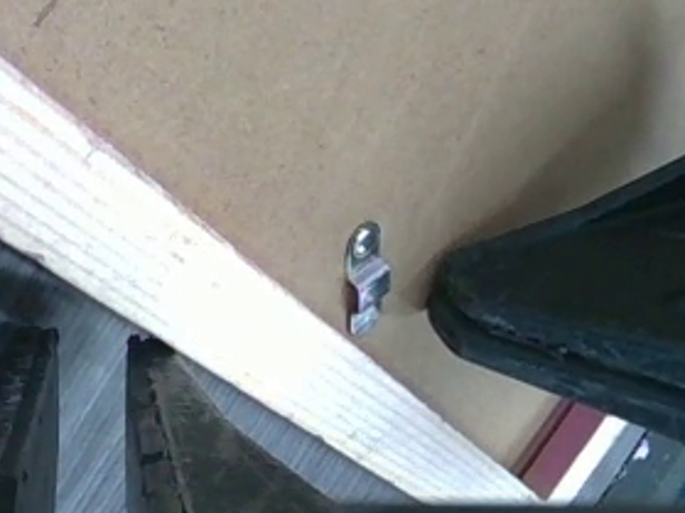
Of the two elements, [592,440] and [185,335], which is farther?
[592,440]

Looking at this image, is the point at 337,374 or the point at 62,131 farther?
the point at 337,374

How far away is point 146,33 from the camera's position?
127mm

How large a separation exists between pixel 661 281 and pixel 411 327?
0.138ft

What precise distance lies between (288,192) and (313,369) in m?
0.028

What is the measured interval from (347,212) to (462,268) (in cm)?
3.0

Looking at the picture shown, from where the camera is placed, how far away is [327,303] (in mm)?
178

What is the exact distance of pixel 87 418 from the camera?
0.161 m

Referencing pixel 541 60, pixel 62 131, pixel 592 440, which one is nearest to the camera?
pixel 62 131

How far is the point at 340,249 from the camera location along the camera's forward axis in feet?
0.573

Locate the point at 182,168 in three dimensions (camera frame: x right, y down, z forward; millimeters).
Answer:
(-22, -12, 141)

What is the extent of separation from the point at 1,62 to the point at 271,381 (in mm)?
70

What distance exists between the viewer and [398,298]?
7.60 inches

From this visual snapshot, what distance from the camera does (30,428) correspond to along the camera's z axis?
106mm

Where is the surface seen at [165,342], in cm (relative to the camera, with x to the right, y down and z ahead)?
(-2.4, 1.1, 14.1)

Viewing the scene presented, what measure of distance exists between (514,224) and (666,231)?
2.7cm

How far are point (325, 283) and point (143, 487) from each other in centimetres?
8.3

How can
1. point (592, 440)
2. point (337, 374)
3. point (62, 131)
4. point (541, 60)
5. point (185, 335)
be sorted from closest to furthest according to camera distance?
point (62, 131)
point (185, 335)
point (337, 374)
point (541, 60)
point (592, 440)

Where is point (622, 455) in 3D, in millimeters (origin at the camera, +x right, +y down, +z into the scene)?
(81, 60, 349)

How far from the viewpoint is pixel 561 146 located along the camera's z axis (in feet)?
0.696

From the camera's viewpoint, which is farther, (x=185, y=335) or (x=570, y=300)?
(x=570, y=300)

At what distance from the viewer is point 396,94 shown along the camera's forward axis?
169 mm

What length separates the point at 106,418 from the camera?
0.542ft
